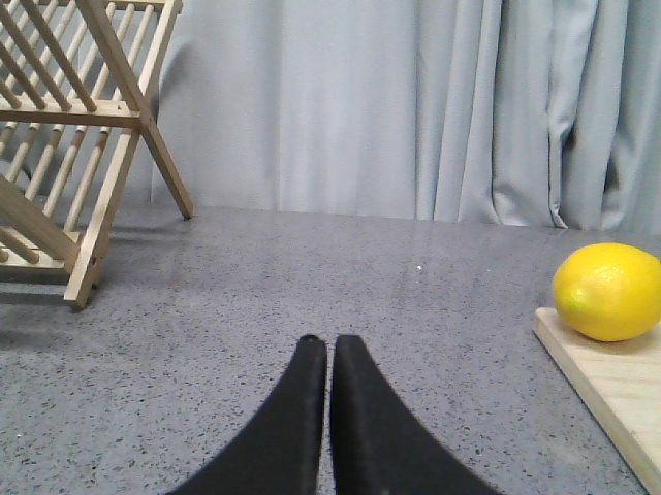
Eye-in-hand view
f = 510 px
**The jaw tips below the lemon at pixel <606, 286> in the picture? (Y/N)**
Y

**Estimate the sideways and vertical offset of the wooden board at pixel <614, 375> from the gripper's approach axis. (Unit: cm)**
right: 17.3 centimetres; down: 12.1 centimetres

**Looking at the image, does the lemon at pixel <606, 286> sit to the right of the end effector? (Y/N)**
Y

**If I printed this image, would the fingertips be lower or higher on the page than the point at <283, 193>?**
lower

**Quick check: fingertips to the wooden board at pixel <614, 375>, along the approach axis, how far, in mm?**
roughly 159 millimetres

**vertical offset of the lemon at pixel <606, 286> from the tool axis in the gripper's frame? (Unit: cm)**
down: 7.7 centimetres

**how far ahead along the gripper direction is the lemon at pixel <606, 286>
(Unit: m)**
roughly 0.190 metres

